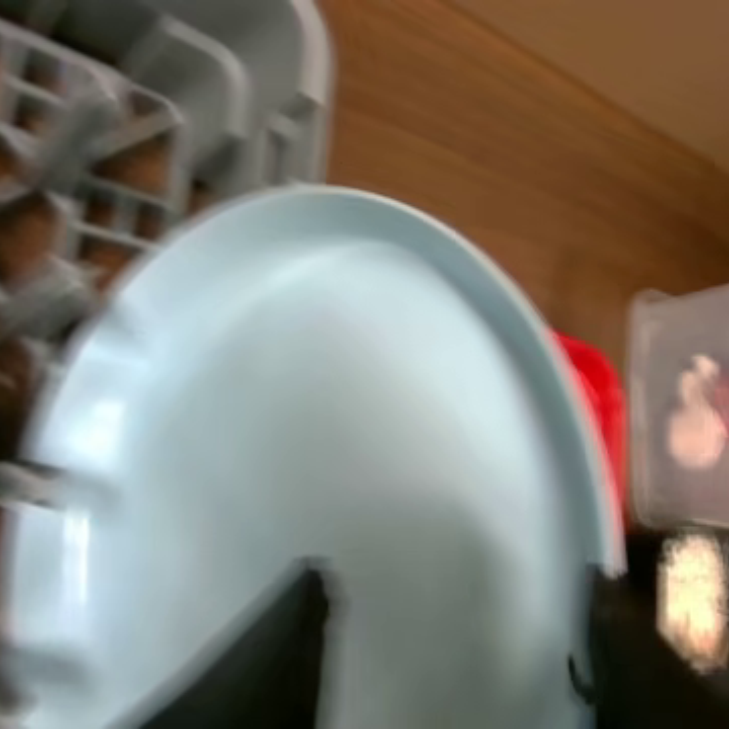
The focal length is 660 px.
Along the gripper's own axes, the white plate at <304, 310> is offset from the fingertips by 4.4 cm left, 0.2 cm up and 10.9 cm forward.
